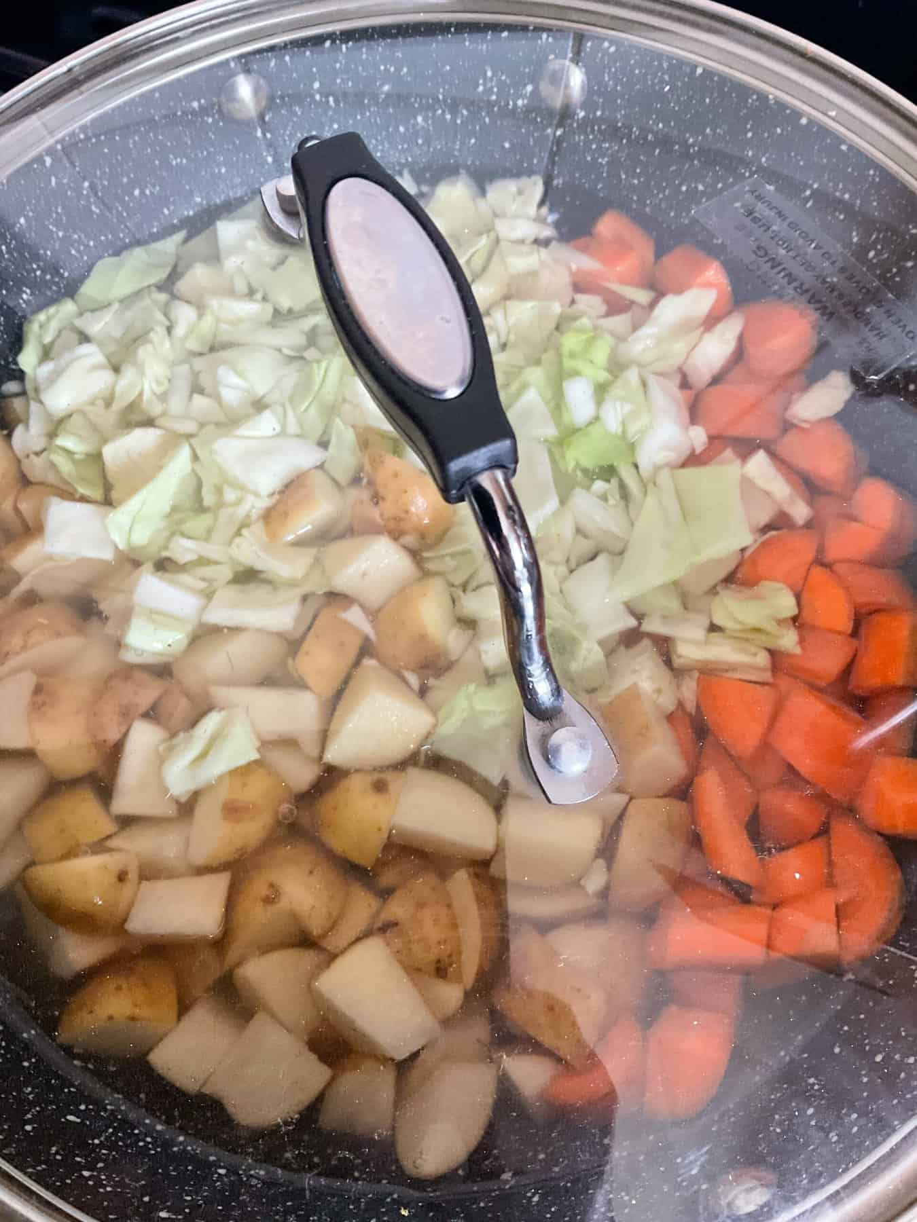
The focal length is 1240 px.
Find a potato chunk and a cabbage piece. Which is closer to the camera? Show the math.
Potato chunk: pixel (121, 1008), depth ≈ 32.8 cm
Cabbage piece: pixel (155, 507), depth ≈ 36.3 cm
Comparison: 32.8 < 36.3
Closer to the camera: potato chunk
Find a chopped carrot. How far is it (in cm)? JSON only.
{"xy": [863, 889], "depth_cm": 33.6}
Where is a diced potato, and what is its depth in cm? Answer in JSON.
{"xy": [282, 899], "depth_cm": 33.0}
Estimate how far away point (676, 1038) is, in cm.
32.7
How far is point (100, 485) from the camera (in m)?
0.372
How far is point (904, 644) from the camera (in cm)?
35.3
